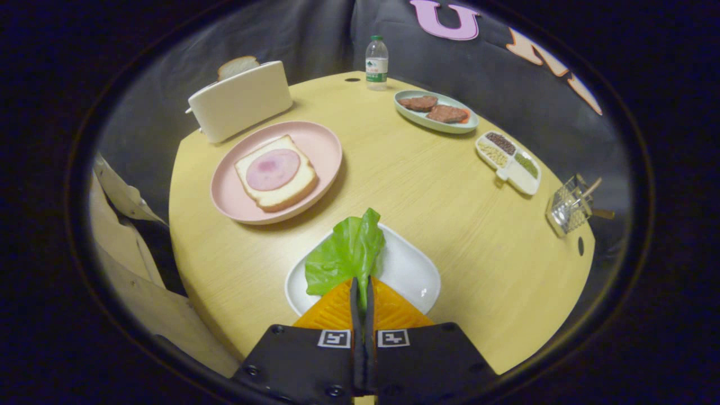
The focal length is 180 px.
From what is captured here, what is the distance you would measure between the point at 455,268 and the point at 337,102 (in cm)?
48.8

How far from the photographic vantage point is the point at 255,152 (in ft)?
0.795

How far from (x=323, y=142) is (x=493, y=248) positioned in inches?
12.45

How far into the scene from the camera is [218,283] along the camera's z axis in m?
0.171

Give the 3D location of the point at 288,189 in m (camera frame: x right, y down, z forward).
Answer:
(-0.094, -0.028, 0.211)

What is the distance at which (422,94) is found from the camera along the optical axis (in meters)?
0.386

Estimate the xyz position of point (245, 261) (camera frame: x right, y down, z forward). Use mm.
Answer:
(-153, 76, 191)

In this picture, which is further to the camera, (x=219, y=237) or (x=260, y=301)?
(x=219, y=237)

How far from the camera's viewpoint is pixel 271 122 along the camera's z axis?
34.3 centimetres

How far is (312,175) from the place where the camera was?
0.732 feet

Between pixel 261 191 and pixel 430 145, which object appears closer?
pixel 261 191

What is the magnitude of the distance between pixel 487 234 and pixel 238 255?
34.5cm

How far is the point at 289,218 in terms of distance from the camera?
0.225 m

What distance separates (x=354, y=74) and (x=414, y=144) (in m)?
0.558

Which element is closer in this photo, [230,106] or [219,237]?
[219,237]

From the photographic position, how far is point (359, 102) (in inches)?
15.48

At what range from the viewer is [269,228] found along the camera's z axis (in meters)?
0.217

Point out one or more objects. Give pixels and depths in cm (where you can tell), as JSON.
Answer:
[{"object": "white tray", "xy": [413, 270]}, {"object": "white toaster", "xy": [242, 101], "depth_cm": 24.8}, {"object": "bread slice", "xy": [292, 194], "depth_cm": 20.8}, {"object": "pale green dish", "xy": [406, 109], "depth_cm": 30.8}, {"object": "wire holder", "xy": [569, 211]}, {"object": "green lettuce leaf", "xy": [344, 255]}]
